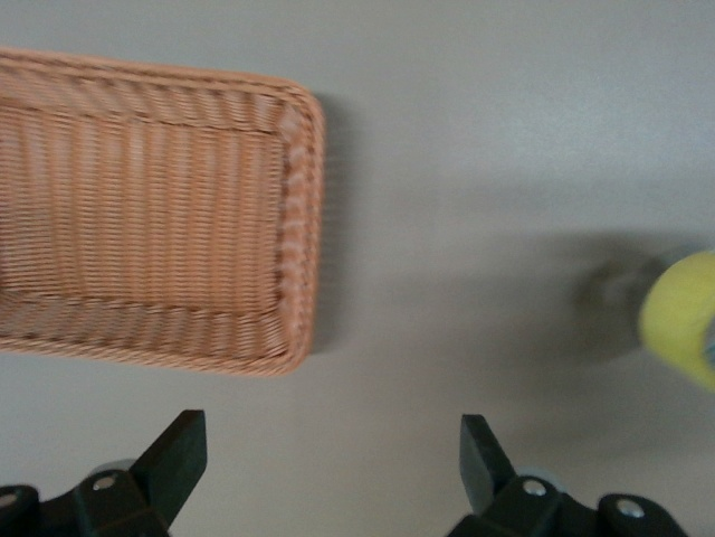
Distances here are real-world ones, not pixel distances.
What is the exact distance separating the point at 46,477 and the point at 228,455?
201mm

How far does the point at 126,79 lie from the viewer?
32.8 cm

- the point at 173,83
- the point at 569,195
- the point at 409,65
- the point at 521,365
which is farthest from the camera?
the point at 521,365

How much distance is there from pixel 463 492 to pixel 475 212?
31.1cm

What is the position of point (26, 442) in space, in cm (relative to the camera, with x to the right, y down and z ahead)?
(-35.8, 18.1, 46.0)

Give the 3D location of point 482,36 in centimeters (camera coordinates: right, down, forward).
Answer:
(10.7, -20.9, 37.9)

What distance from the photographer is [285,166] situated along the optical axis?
399 mm

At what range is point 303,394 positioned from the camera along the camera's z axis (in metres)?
0.45

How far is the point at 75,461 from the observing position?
466 millimetres

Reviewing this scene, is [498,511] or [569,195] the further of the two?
[569,195]

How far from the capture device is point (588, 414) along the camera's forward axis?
1.515 ft

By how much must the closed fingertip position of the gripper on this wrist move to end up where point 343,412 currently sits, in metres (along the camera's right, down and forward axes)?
(-0.008, 0.084, 0.293)

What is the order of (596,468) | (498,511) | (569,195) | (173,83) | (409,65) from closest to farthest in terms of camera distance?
(498,511)
(173,83)
(409,65)
(569,195)
(596,468)

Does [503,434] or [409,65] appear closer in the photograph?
[409,65]

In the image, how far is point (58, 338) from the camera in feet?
1.26

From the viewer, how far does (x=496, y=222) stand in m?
0.41

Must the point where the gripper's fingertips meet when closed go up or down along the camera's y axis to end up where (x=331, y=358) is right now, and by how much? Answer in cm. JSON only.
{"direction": "down", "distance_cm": 2.5}

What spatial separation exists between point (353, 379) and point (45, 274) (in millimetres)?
321

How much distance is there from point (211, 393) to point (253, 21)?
35.7cm

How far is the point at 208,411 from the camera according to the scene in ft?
1.49

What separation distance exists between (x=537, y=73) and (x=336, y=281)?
0.867 ft

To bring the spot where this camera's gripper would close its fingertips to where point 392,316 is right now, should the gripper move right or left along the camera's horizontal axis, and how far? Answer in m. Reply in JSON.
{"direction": "right", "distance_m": 0.042}

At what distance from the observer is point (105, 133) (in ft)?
1.28

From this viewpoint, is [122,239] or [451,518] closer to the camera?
[122,239]

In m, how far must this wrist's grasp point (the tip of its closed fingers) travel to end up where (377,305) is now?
0.27

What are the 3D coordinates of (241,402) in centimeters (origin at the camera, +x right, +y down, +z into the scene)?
(-12.5, 13.5, 45.3)

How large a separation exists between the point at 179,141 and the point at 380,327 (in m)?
0.26
